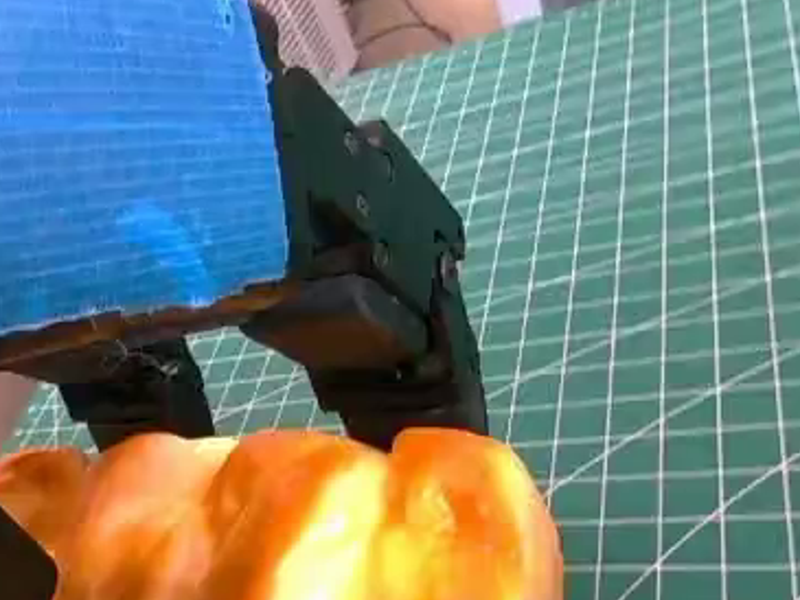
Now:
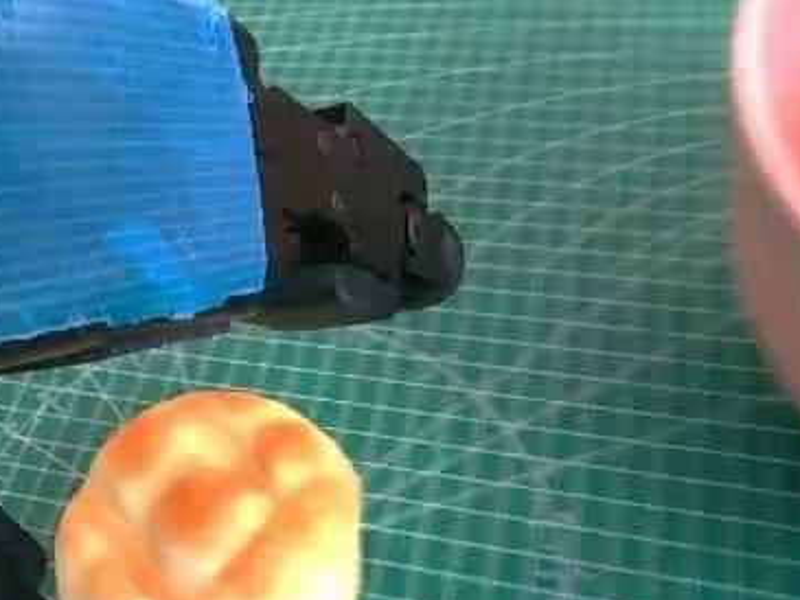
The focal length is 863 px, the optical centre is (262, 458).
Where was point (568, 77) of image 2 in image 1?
[717, 262]
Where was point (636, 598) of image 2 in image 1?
out of view
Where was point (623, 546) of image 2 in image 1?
out of view
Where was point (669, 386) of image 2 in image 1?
out of view
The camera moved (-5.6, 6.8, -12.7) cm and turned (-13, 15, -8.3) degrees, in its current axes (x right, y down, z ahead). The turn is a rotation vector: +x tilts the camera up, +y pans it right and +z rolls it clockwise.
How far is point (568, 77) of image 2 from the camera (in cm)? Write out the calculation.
In image 1: (717, 262)
Lens distortion: small
Corrected for the turn = (717, 262) rotated by (13, -15, 8.3) degrees = (514, 125)
Shift in x = 514 − 568 = -54 px
Pixels from centre = 514 − 262 = 252 px
Depth = (focal length × move right − pixels from centre × move ahead) / shift = (863 × (-5.6) − 252 × (-12.7)) / (-54) = (-4832.8 − (-3200.4)) / (-54) = -1632.4 / (-54) = 30.2 cm
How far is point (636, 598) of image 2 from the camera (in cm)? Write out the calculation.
In image 1: out of view, so can't triangulate
Depth ≈ 21.3 cm
